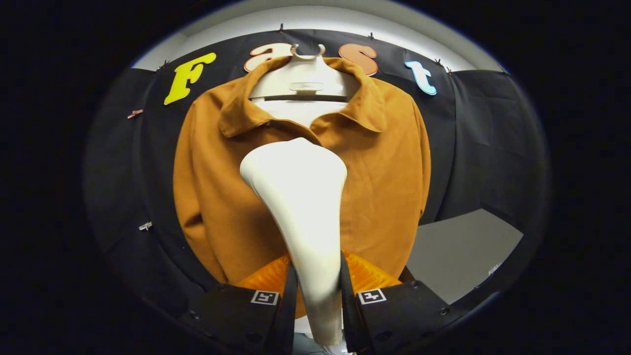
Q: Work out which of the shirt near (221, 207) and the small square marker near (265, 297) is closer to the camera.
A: the small square marker
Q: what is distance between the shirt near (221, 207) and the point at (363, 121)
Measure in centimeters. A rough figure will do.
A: 23 centimeters
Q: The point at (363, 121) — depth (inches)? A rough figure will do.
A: 7 inches
